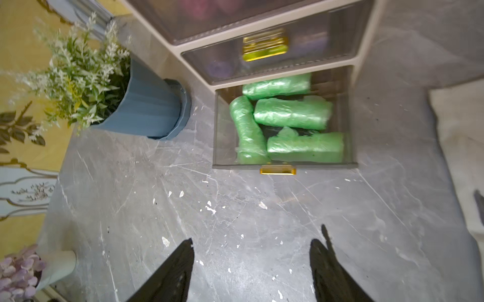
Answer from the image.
Question: Compared with the drawer at (320, 39), is the green roll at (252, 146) farther from the camera or closer to it?
Answer: farther

Question: With the green roll as the reference, is the drawer at (320, 39) down or up on screen?
Answer: up

Question: Determine whether the gripper fingers lie to the left or right of the drawer at (320, 39) in image coordinates.
Answer: left

